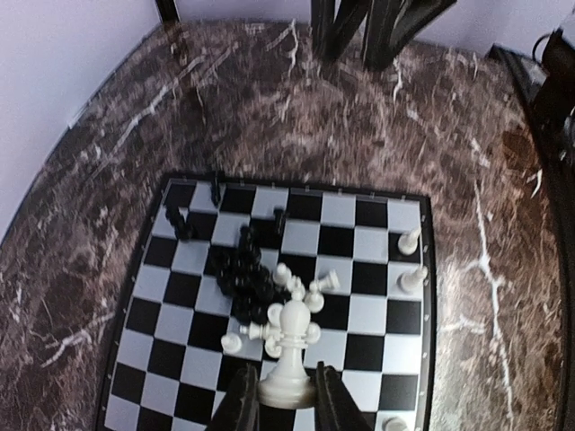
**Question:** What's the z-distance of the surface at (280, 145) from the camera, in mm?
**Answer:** 348

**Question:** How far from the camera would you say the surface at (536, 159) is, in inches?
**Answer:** 12.6

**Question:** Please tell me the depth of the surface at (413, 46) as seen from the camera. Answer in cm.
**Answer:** 44.7

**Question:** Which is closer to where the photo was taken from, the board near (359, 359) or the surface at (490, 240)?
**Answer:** board near (359, 359)

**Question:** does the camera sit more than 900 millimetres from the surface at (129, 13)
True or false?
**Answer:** False

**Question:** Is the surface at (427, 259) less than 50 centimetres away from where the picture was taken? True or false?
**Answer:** True

